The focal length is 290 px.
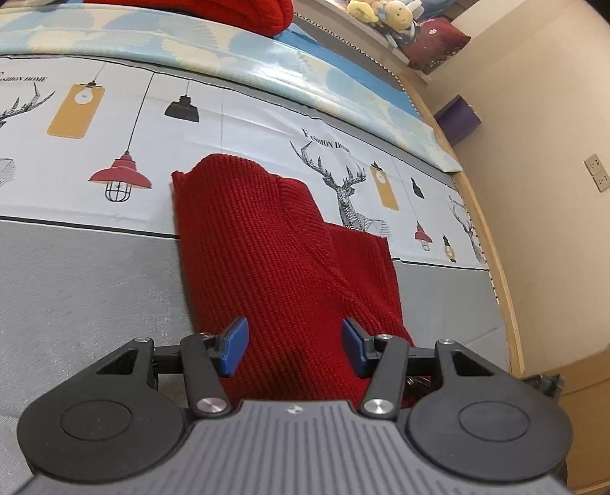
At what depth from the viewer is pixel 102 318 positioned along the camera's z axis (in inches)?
8.57

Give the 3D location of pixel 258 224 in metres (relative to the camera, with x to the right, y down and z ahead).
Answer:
(-0.038, -0.028, 0.257)

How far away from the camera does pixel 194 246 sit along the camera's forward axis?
0.841 feet

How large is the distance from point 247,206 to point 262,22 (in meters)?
0.643

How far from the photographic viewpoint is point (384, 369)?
7.9 centimetres

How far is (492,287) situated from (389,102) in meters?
0.768

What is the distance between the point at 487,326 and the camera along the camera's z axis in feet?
2.190

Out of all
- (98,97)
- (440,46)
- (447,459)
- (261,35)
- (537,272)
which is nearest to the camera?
(447,459)

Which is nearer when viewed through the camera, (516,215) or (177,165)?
(177,165)

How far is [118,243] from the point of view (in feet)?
0.835

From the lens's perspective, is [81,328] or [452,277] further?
[452,277]

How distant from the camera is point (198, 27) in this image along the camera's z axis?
47.3 cm

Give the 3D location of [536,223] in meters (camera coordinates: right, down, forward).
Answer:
(1.035, -0.137, 0.909)

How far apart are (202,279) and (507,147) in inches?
58.12

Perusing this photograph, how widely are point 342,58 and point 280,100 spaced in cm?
56.9

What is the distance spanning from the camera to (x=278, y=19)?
0.555 metres

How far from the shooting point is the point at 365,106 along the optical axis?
765mm

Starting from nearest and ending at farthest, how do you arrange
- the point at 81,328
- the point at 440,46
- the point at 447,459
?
the point at 447,459 → the point at 81,328 → the point at 440,46

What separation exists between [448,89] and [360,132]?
106.0 centimetres

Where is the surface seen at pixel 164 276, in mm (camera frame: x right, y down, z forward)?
(-141, 22, 272)

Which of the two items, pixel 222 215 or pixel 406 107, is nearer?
pixel 222 215

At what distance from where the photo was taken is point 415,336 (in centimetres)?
46.3

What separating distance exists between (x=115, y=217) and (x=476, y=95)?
1701 mm
